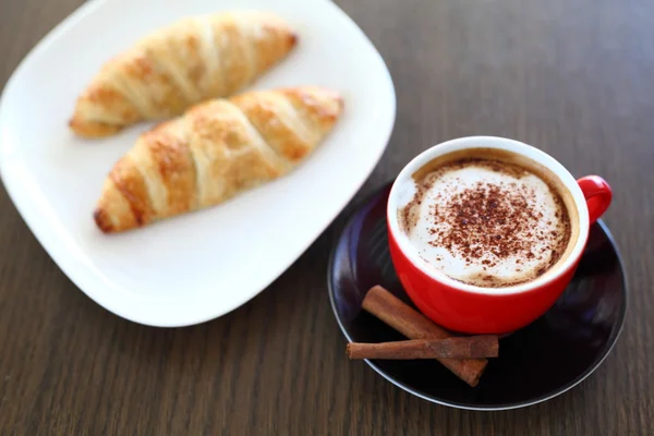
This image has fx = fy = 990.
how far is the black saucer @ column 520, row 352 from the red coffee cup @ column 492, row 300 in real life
4.7 cm
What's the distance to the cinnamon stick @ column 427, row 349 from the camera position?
45.8 cm
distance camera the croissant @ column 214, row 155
58.0 cm
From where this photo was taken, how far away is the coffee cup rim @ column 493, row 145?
47.8 cm
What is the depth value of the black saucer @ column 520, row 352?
46.5 cm
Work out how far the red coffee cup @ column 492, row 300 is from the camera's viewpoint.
43.2 cm
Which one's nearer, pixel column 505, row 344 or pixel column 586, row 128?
pixel column 505, row 344
